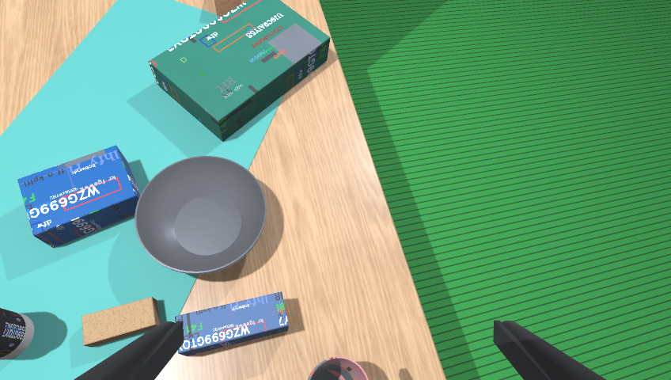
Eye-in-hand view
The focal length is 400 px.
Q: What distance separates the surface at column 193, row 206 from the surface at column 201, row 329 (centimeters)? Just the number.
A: 15.1
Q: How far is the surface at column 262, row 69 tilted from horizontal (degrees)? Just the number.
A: 0
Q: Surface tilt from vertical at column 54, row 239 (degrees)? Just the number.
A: 0
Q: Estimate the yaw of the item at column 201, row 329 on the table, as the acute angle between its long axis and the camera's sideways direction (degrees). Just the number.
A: 15
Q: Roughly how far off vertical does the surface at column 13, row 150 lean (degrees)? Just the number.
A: 90
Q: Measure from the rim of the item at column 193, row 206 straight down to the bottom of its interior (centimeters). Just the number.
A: 4.1
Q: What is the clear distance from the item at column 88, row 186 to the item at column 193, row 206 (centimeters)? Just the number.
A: 0.6
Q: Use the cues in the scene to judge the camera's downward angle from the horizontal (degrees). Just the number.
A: 63
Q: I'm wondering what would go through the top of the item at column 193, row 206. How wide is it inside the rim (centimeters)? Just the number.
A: 13.3
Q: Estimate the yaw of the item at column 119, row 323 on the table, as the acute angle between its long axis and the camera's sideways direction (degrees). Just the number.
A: 18
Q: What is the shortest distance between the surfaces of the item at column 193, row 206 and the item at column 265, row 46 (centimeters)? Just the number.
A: 4.8
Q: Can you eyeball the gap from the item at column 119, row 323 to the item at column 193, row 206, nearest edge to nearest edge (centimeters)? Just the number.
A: 3.3
